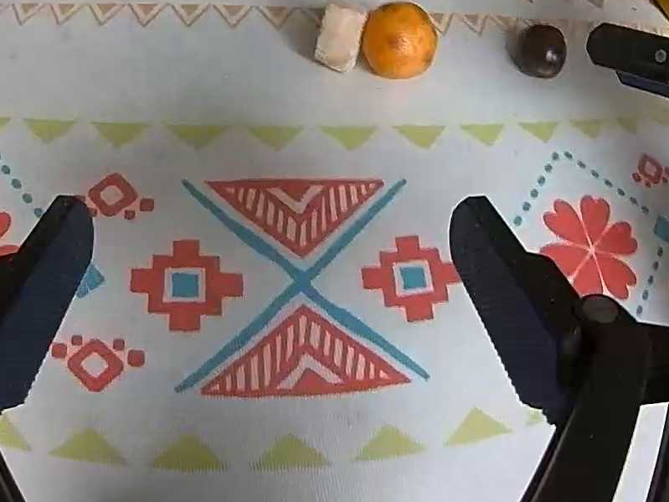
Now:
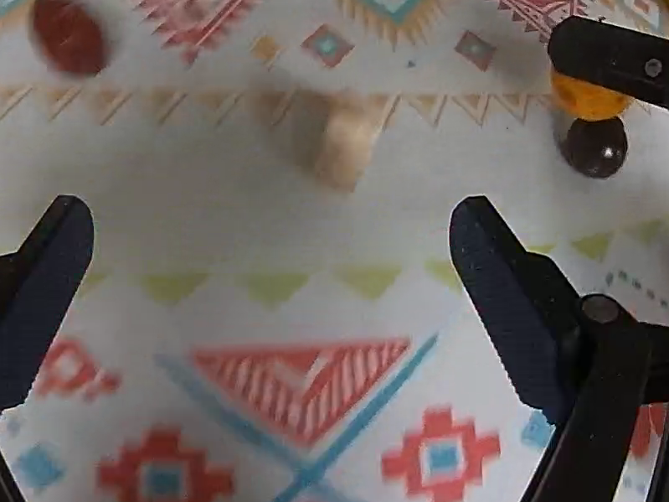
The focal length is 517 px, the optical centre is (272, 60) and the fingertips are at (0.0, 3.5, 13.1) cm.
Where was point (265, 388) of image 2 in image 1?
[268, 209]
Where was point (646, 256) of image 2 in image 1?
[591, 146]
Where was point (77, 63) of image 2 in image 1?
out of view
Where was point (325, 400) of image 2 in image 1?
[315, 221]
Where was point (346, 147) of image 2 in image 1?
[334, 43]
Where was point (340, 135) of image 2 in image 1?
[330, 35]
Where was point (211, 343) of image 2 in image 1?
[227, 177]
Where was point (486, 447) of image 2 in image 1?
[449, 274]
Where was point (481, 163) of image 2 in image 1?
[443, 61]
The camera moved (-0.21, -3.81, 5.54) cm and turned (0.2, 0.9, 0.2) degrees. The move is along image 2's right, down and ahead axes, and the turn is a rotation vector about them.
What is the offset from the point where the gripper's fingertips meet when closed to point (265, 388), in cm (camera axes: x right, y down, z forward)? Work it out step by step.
Match in image 1: (268, 209)
Lens distortion: too large to triangulate
Estimated depth ≈ 12.4 cm
Right of the camera ≈ -0.2 cm
Down from the camera ≈ 9.2 cm
From the fingertips = (right, down, depth) - fingertips = (-0.2, 9.2, 12.4) - (0.0, 3.5, 13.1) = (-0.2, 5.7, -0.7) cm
Is that point where the fingertips would close? no
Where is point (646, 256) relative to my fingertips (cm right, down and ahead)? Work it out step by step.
Match in image 1: (591, 146)
Lens distortion: too large to triangulate
Estimated depth ≈ 15.5 cm
Right of the camera ≈ 14.9 cm
Down from the camera ≈ 7.8 cm
From the fingertips = (right, down, depth) - fingertips = (14.9, 7.8, 15.5) - (0.0, 3.5, 13.1) = (14.9, 4.3, 2.4) cm
Is that point where the fingertips would close? no
